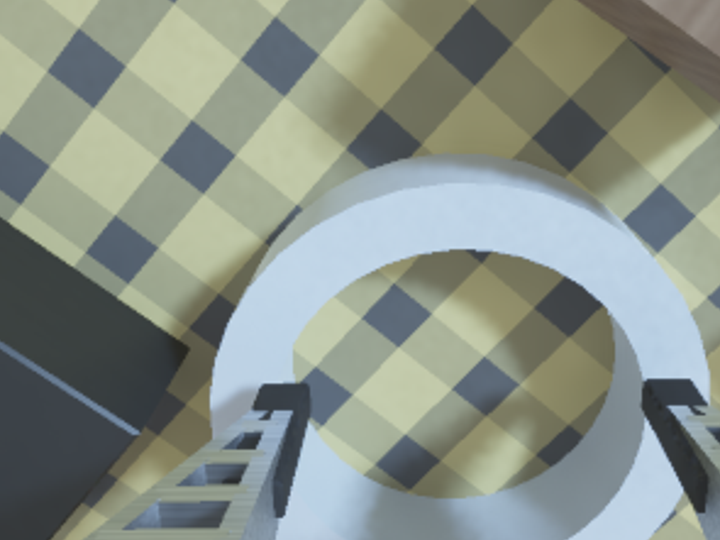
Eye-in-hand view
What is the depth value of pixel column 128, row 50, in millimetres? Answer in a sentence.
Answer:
The camera sees pixel column 128, row 50 at a depth of 152 mm.
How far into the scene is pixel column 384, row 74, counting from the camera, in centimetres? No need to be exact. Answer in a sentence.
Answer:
The distance from the camera to pixel column 384, row 74 is 15 cm.
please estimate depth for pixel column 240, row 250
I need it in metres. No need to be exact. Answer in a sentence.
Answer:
In this image, the depth of pixel column 240, row 250 is roughly 0.17 m.
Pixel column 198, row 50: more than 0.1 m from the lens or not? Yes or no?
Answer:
Yes.
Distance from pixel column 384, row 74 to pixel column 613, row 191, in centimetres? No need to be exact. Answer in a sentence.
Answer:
The straight-line distance between pixel column 613, row 191 and pixel column 384, row 74 is 6 cm.
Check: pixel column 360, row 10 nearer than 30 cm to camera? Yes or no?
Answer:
Yes.
